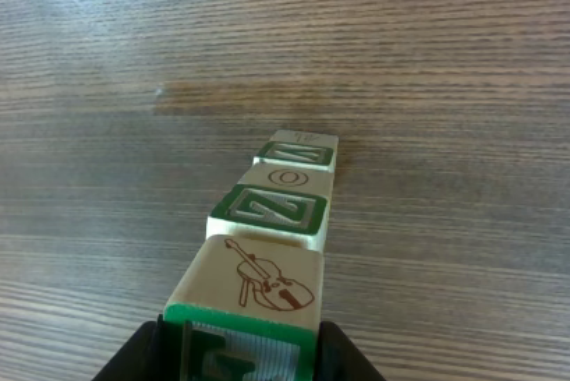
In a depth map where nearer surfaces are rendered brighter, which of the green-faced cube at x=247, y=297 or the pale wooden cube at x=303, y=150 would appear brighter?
the green-faced cube

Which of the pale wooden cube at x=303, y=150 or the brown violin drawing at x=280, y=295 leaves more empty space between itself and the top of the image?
the brown violin drawing

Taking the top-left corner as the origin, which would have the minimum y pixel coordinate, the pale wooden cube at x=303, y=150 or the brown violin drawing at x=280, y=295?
the pale wooden cube

